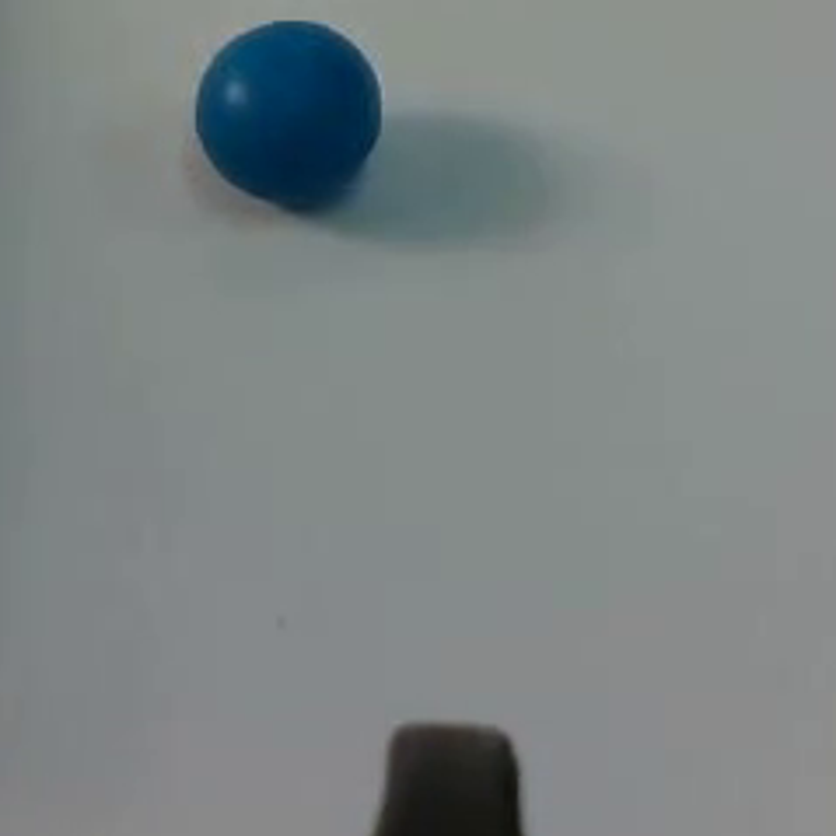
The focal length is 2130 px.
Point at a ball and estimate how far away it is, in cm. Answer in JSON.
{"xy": [288, 110], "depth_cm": 49.0}
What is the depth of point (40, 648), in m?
0.438
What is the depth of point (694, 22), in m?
0.564
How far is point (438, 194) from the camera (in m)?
0.522
